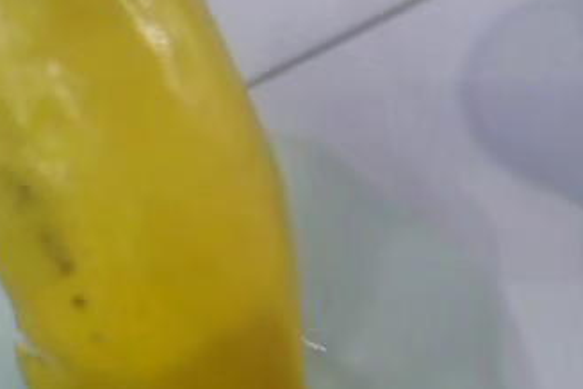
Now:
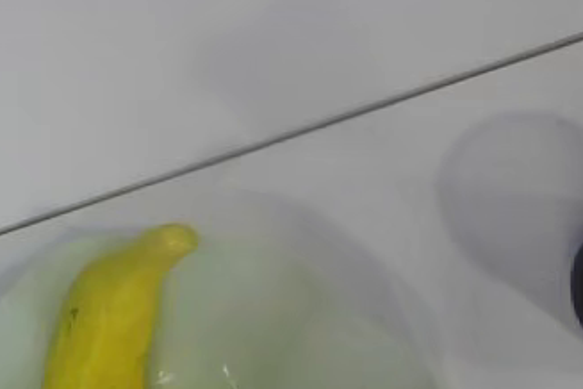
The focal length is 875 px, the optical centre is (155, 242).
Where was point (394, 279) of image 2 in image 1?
[423, 199]
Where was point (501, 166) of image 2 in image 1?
[534, 62]
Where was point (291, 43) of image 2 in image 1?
out of view
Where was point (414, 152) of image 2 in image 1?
[433, 60]
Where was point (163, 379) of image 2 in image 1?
hidden
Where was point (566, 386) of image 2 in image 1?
out of view
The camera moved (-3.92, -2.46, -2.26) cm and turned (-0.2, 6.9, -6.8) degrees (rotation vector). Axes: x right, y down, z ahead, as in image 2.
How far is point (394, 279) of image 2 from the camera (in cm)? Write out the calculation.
Same point in image 1: (423, 199)
Lens distortion: small
Corrected for the turn = (423, 199) rotated by (0.2, -6.9, 6.8) degrees = (315, 222)
Disparity in x = 315 - 394 = -79 px
Pixels from centre = 315 - 155 = 160 px
Depth = (focal length * move right - pixels from centre * move ahead) / disparity = (875 * (-3.92) - 160 * (-2.26)) / (-79) = (-3430 - (-361.6)) / (-79) = -3068.4 / (-79) = 38.8 cm
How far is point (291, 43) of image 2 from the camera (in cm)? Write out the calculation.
Same point in image 1: out of view, so can't triangulate
Depth ~ 42.0 cm
